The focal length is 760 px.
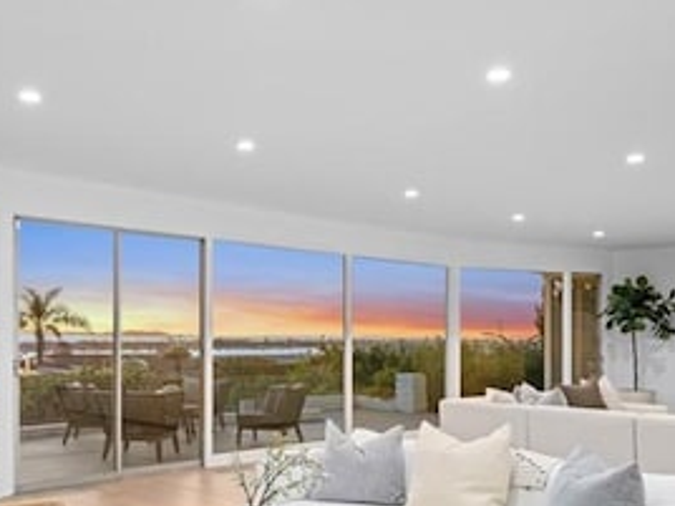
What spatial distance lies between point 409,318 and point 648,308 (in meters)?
4.05

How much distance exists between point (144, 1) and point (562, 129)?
117 inches

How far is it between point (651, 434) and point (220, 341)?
3.89m

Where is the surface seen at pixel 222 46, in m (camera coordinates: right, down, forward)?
(-0.53, -0.92, 3.55)

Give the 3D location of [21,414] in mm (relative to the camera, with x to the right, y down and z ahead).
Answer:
(-2580, 1318, 5957)

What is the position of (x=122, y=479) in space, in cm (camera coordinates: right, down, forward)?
(-191, 200, 646)

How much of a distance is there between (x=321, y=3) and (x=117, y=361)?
4351mm

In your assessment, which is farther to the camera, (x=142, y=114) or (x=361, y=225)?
(x=361, y=225)

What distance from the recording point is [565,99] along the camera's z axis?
4.45m

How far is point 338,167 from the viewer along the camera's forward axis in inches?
236

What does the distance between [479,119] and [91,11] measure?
8.24 feet

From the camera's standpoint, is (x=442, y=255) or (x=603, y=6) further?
(x=442, y=255)

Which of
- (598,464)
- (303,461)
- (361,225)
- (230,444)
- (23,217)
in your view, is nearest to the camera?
(598,464)

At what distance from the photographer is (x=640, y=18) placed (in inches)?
133

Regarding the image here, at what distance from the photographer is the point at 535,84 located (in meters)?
4.19

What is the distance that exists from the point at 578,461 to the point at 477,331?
713 centimetres

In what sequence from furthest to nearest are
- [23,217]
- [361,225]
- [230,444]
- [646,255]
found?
[646,255] > [361,225] > [230,444] > [23,217]

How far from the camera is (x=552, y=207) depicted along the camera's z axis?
8037 millimetres

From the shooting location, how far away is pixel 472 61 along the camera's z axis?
384 centimetres

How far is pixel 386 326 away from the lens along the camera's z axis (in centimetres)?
927

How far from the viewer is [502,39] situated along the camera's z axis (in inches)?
140

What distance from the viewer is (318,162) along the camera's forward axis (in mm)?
5823

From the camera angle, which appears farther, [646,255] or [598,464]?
[646,255]
